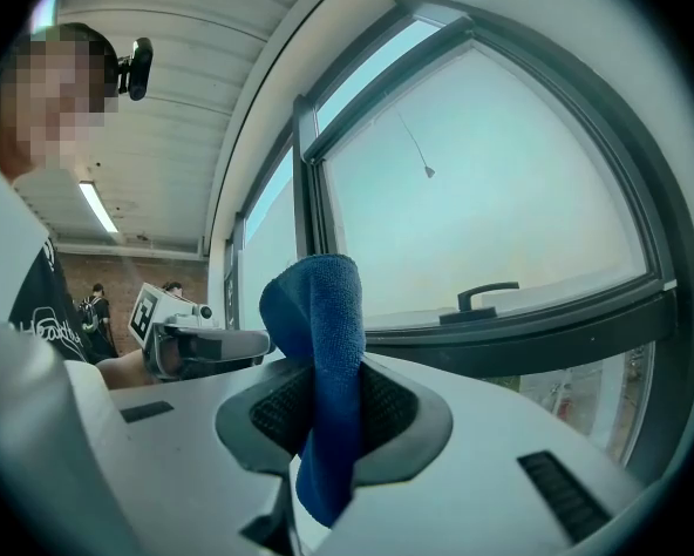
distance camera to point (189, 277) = 2947 mm.
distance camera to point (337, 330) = 90 mm.
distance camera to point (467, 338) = 291 mm.
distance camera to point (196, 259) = 2970 mm.
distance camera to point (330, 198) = 680 mm.
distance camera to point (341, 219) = 652 mm.
